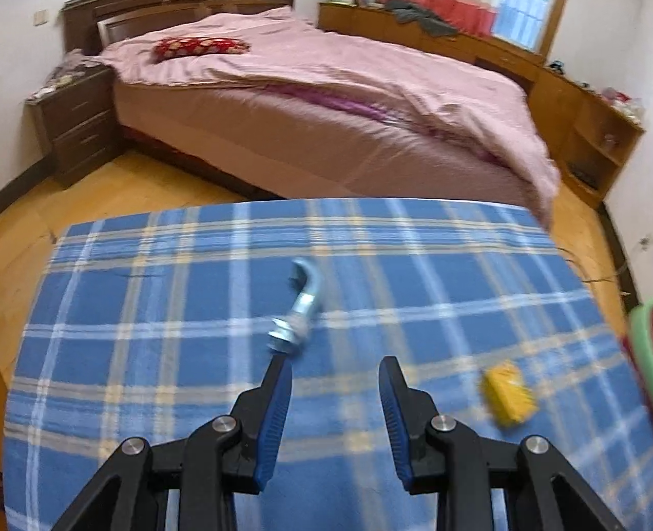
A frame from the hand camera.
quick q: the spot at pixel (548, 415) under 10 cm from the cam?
No
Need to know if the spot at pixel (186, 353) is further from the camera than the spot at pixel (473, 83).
No
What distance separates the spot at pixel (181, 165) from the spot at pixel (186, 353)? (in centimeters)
129.1 cm
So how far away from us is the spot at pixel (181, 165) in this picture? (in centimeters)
124.1 cm
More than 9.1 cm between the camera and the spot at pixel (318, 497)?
Yes
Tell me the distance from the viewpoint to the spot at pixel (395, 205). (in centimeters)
31.8 cm
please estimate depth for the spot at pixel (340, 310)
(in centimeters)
22.1 cm
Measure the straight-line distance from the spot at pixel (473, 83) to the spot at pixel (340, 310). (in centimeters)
147.7 cm
